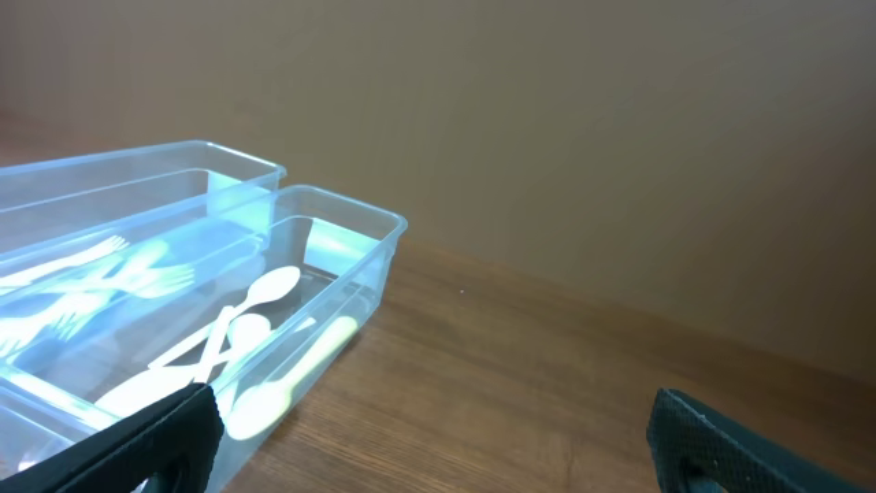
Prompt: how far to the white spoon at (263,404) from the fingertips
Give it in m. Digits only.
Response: 0.216

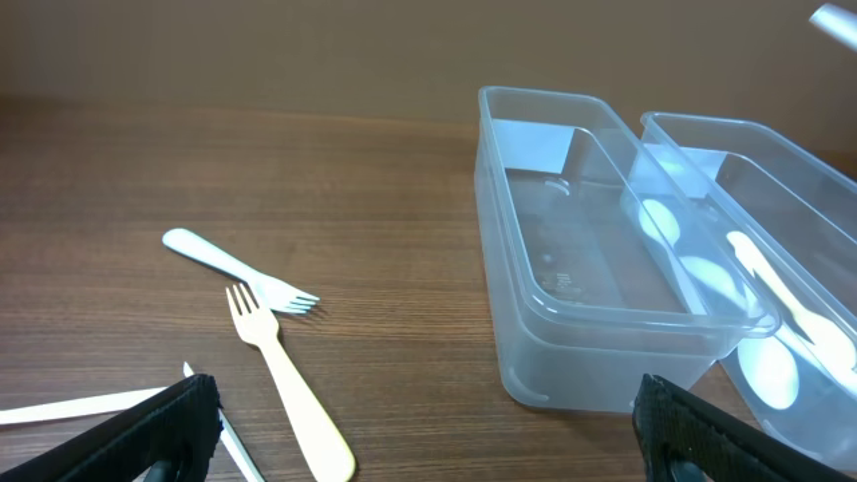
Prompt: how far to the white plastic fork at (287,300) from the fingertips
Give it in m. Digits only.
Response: 0.247

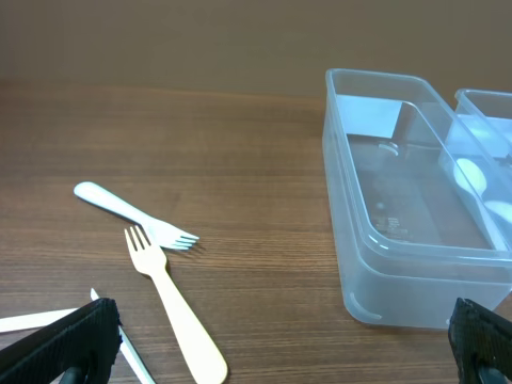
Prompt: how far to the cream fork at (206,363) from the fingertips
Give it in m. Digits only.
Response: 0.171

